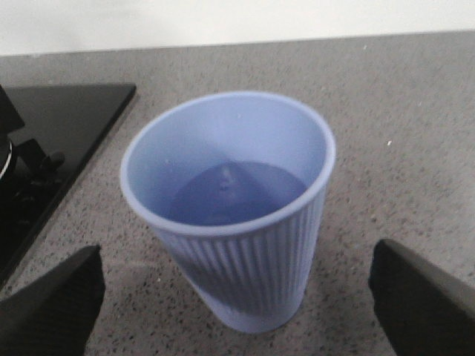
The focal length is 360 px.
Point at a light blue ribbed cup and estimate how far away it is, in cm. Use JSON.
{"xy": [248, 267], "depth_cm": 13.4}
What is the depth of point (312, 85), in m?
0.380
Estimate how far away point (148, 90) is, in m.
0.415
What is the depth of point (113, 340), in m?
0.204
